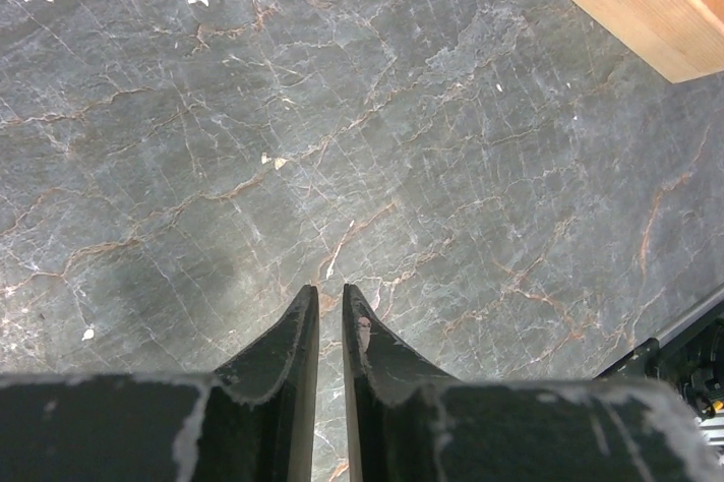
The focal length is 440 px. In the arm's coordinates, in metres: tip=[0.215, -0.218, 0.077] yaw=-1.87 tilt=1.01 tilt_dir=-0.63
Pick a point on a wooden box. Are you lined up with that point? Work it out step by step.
Wooden box: at (688, 32)
Going straight down, the gripper lands at: (265, 284)
Offset right in the image ~ 0.314 m
Offset up in the image ~ 0.179 m
Image right, in the arm's axes = (cos(yaw), sin(yaw)) = (cos(-1.87), sin(-1.87)) = (-0.295, -0.956)
Image up, in the arm's axes = (-sin(yaw), cos(yaw)) = (0.956, -0.295)
Move = offset right * image right + offset up * image up = 0.314 * (-0.295, -0.956) + 0.179 * (0.956, -0.295) = (0.078, -0.353) m
Goal = tip + move = (0.215, -0.218) + (0.078, -0.353) = (0.293, -0.571) m
Length of the move = sqrt(0.078**2 + (-0.353)**2) = 0.362 m
Lined up (within 0.02 m)? 0.362 >= 0.02, so no
